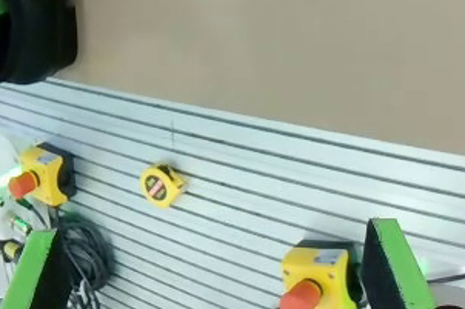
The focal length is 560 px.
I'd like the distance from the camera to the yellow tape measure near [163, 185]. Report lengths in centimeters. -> 75.7 centimeters
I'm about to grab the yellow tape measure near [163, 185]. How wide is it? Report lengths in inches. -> 2.3 inches
